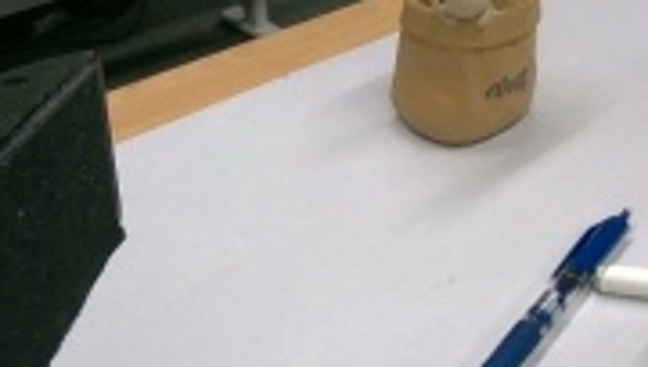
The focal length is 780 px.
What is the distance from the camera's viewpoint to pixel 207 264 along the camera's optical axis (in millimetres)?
377

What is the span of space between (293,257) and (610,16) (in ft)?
1.10

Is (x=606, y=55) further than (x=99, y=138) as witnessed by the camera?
Yes

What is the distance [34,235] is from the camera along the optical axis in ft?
0.28

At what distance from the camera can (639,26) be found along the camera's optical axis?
546mm

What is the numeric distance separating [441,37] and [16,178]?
34.6 centimetres

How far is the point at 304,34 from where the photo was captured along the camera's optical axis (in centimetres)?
61.4

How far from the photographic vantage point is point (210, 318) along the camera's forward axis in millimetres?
348

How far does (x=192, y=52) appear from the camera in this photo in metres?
2.02

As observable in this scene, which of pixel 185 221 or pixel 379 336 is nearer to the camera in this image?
pixel 379 336

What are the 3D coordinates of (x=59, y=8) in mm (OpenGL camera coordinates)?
(-737, 492, -2224)

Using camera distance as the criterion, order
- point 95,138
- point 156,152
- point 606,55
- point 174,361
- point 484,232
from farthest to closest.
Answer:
point 606,55 > point 156,152 > point 484,232 > point 174,361 > point 95,138

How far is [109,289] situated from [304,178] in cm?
11.7

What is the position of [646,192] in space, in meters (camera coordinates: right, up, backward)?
(0.166, -0.005, -0.393)

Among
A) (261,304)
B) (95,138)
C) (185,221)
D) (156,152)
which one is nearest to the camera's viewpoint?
(95,138)

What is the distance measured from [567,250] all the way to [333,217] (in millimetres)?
116

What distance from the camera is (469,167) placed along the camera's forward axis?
0.42 meters

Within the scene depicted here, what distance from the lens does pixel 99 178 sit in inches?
3.96

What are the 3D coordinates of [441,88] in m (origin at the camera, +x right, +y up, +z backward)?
(0.064, 0.052, -0.421)

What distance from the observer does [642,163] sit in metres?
0.41

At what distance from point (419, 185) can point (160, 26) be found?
6.148ft

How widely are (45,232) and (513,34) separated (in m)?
0.36

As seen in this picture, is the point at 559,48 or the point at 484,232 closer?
the point at 484,232
